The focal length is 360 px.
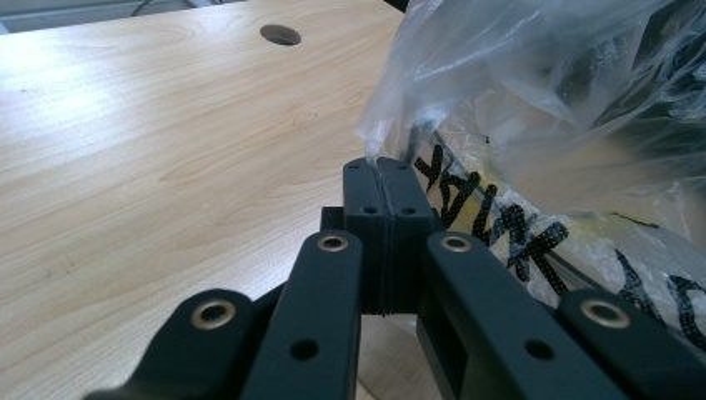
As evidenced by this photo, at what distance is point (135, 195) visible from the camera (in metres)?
0.241

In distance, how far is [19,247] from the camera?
0.201 meters

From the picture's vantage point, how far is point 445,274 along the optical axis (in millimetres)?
69

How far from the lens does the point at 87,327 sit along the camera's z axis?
18.5 cm

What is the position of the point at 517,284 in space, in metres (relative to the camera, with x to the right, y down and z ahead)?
(0.030, 0.015, 0.065)

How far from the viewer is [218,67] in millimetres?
358

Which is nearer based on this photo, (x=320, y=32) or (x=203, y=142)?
(x=203, y=142)

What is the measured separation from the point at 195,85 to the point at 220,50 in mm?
70

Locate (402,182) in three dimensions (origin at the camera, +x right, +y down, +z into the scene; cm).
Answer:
(1.4, -0.5, 10.4)

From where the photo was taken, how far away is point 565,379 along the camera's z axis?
0.153 feet

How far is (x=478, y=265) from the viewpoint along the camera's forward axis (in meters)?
0.071

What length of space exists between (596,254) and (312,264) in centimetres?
7.6

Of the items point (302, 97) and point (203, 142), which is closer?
point (203, 142)

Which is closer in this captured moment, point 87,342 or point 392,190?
point 392,190

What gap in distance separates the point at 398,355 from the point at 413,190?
0.152 meters

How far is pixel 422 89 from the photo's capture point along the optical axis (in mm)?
141

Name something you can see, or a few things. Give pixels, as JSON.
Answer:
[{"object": "thin film", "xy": [467, 100]}]

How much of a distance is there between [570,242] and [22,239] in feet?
0.882
